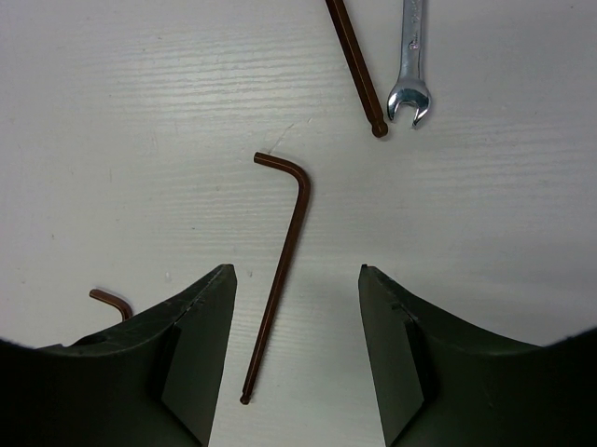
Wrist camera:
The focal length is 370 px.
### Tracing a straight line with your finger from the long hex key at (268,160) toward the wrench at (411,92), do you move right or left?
Right

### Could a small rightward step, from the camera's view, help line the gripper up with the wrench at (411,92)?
Yes

